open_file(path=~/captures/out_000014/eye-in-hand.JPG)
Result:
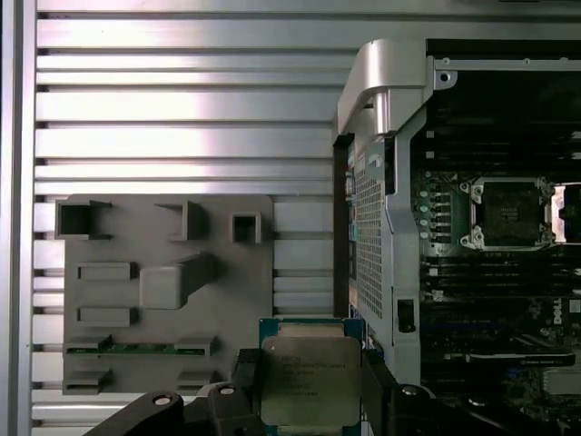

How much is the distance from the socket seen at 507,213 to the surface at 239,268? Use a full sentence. The actual distance between the socket seen at 507,213 and the surface at 239,268 is close to 28.0 centimeters.
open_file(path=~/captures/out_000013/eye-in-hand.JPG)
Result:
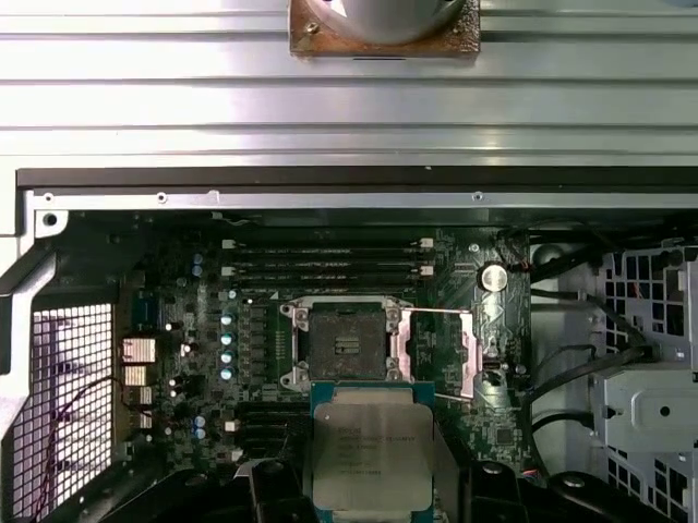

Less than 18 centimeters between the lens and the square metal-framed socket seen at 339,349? no
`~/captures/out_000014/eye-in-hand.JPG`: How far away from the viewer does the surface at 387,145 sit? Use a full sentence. Seen from the camera, the surface at 387,145 lies at a depth of 23.2 centimeters.
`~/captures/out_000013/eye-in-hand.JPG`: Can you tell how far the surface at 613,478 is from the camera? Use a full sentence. From where the picture was taken, the surface at 613,478 is about 33.2 centimeters away.
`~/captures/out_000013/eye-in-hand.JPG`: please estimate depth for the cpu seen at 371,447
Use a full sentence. From the lens, the cpu seen at 371,447 is about 15.2 centimeters away.
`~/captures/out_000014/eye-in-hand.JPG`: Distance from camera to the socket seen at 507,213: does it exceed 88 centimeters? no
